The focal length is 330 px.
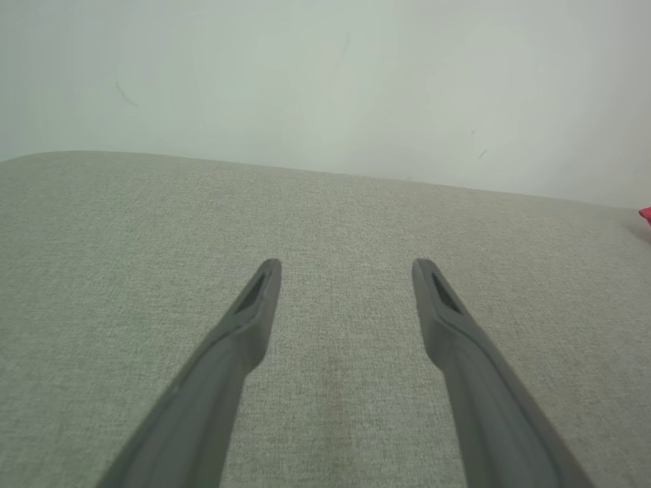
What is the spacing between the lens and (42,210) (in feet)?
0.838

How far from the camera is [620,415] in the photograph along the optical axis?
16.8 cm

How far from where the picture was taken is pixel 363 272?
230 mm

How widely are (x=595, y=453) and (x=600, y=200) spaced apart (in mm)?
640

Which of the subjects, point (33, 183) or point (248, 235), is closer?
point (248, 235)

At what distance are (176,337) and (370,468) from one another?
0.114 meters

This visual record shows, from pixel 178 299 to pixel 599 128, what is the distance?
686mm

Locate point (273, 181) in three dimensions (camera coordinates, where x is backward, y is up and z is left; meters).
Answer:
(-0.337, 0.064, 0.053)

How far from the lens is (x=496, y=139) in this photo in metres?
0.528

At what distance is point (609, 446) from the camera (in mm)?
156

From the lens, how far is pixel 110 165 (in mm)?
331

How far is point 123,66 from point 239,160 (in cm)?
19.4

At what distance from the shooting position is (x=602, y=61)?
0.463 m

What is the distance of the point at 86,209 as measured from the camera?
26.0cm

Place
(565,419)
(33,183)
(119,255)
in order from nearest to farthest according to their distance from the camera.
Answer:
(565,419) → (119,255) → (33,183)

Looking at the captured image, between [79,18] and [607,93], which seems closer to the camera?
[79,18]

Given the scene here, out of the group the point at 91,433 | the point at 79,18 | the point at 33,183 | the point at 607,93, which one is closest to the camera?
the point at 91,433

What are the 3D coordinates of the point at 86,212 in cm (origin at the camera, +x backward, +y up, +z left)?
(-25.7, 2.4, 18.5)

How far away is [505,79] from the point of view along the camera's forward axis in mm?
474

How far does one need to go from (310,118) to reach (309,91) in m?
0.038

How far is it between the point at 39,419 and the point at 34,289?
3.36 inches

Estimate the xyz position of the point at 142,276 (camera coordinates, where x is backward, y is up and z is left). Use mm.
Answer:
(-207, -20, 113)

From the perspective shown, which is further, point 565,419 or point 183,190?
point 183,190
